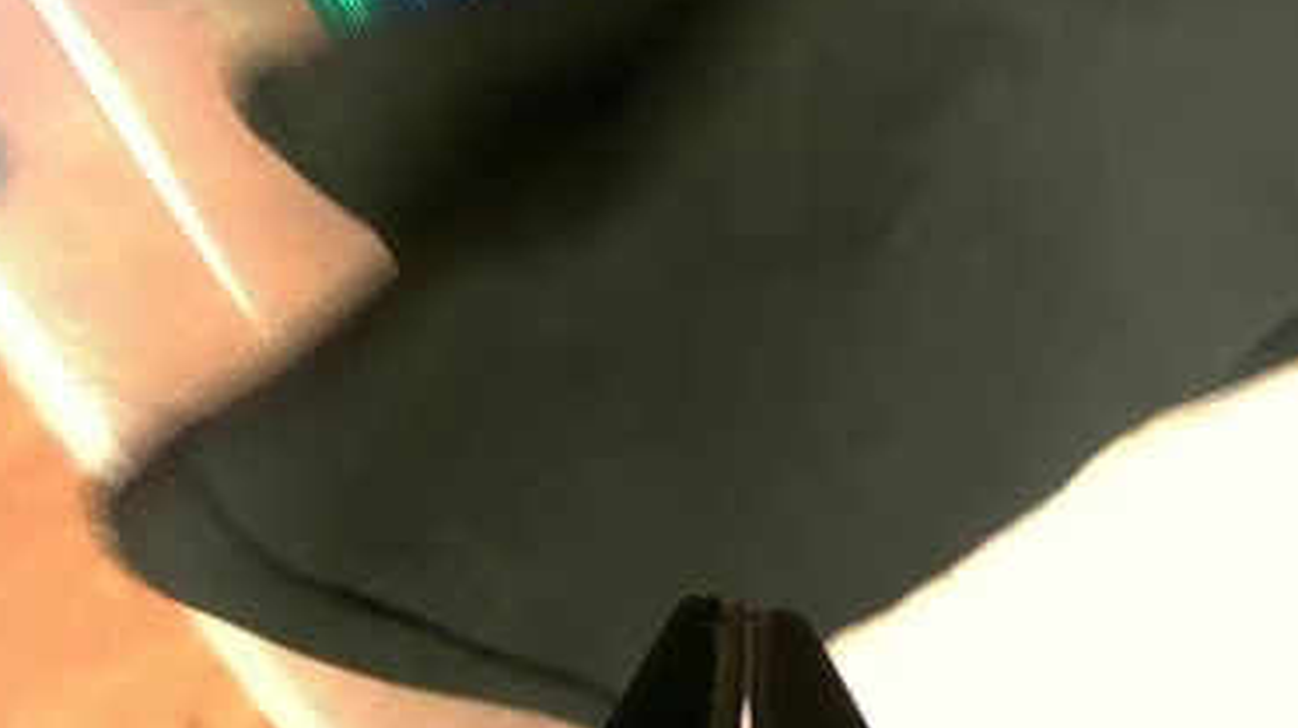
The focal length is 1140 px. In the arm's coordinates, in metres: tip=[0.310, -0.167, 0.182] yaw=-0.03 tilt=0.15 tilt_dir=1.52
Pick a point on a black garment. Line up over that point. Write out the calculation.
Black garment: pixel (862, 190)
Going straight down, the gripper lands at: (734, 251)
Error right in the picture: about 0.022 m
Error up in the picture: about 0.012 m
Picture right, in the arm's axes = (cos(yaw), sin(yaw)) = (cos(-0.03), sin(-0.03)) = (1.000, -0.030)
Picture up, in the arm's axes = (-sin(yaw), cos(yaw)) = (0.030, 1.000)
Move = error right * picture right + error up * picture up = 0.022 * (1.000, -0.030) + 0.012 * (0.030, 1.000) = (0.022, 0.011) m
Goal = tip + move = (0.310, -0.167) + (0.022, 0.011) = (0.332, -0.156) m
Length of the move = sqrt(0.022^2 + 0.011^2) = 0.025 m
Lined up already (within 0.02 m)? 0.025 >= 0.02, so no
